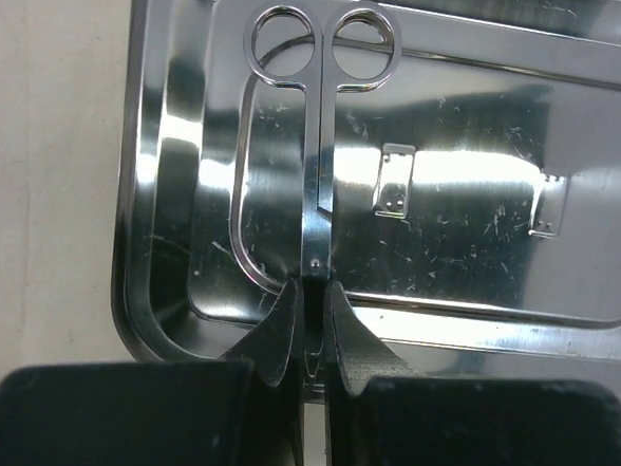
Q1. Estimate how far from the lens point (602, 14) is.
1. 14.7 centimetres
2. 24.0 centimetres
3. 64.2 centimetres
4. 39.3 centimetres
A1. 1. 14.7 centimetres

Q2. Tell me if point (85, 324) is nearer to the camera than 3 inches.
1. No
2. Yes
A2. 1. No

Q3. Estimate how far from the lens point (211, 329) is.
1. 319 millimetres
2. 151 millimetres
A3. 2. 151 millimetres

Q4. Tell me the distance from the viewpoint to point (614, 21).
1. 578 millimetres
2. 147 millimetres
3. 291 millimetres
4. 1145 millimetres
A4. 2. 147 millimetres

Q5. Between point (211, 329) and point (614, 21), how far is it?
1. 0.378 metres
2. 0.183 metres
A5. 2. 0.183 metres

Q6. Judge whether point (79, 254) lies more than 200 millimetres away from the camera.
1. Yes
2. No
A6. 2. No

